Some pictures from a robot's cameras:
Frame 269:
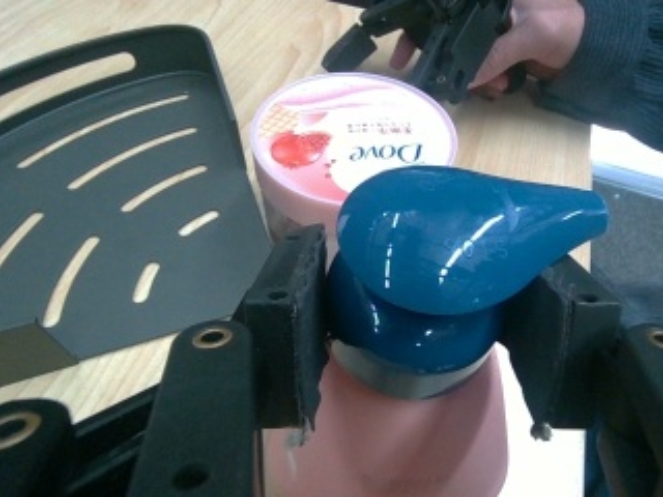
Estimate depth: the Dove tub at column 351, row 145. 205 mm
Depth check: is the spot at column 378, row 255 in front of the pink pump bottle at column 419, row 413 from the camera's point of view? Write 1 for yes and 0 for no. 1
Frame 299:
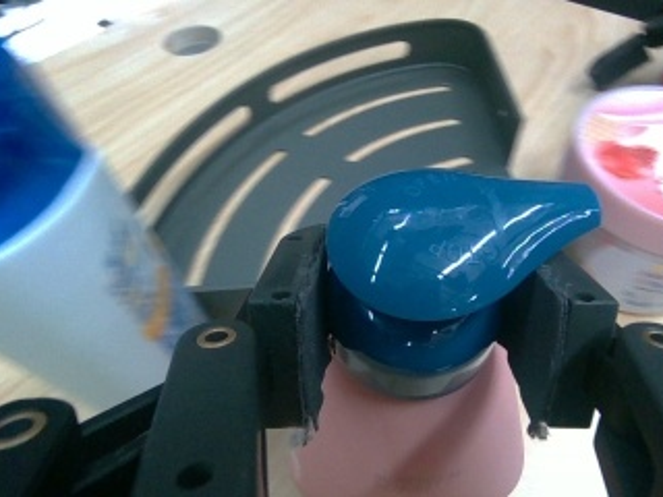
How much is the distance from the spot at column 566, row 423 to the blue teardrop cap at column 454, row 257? 36 mm
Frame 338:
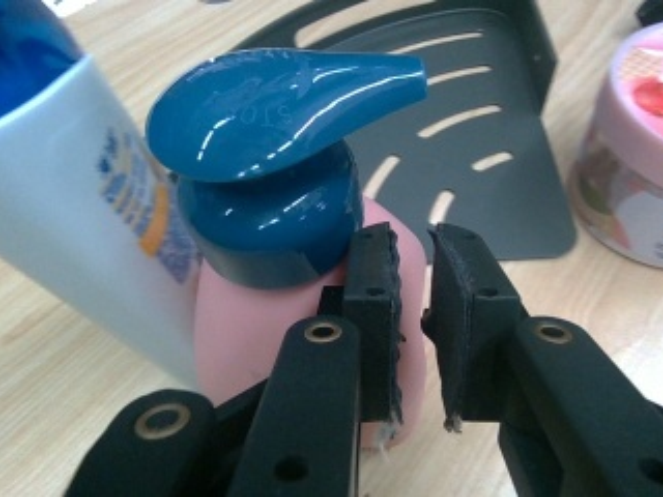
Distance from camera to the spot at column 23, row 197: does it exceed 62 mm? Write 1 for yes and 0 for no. 1
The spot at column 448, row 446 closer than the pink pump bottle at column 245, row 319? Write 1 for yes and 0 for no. 0
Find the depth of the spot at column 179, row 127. 81 mm
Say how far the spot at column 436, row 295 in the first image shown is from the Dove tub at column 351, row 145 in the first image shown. 142 mm
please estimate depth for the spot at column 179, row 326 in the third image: 154 mm
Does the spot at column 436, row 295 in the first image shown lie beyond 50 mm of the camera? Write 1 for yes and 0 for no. 1
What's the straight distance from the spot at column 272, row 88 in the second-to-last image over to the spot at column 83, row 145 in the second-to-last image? 238 mm
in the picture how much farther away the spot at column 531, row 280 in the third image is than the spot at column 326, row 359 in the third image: 142 mm
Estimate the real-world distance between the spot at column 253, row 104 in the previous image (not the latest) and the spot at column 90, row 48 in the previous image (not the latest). 201 mm
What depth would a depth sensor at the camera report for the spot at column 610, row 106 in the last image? 180 mm
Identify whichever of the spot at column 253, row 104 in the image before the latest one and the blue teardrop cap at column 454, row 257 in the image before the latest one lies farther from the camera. the spot at column 253, row 104 in the image before the latest one
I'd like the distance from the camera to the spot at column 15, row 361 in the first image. 203 mm
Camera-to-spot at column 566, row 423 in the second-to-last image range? 77 mm
